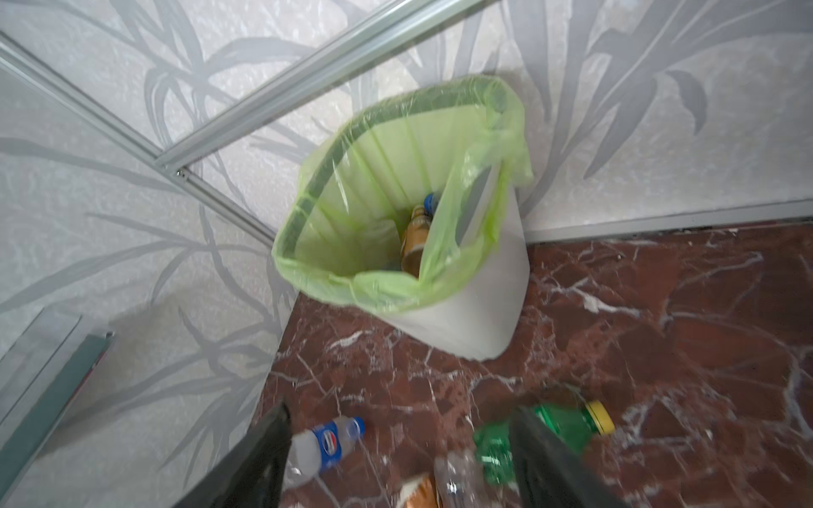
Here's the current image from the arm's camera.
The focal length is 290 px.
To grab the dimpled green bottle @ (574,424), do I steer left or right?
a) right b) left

a

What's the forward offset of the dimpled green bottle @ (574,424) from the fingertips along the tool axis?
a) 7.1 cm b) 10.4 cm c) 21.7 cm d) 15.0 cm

d

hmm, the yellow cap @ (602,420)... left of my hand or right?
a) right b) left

a

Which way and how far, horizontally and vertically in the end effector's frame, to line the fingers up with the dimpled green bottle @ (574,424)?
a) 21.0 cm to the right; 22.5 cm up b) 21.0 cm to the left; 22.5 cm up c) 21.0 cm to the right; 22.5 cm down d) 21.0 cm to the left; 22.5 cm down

c

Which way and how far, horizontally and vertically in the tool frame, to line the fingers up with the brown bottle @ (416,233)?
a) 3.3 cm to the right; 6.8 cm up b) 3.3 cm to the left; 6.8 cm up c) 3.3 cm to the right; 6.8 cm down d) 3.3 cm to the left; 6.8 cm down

c

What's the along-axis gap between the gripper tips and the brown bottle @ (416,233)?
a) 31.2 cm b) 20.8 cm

a

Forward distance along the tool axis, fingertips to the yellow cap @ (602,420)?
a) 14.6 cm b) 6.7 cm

a

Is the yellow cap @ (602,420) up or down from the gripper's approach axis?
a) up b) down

b

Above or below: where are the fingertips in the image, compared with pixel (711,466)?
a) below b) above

b

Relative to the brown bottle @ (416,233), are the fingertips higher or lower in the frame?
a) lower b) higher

a

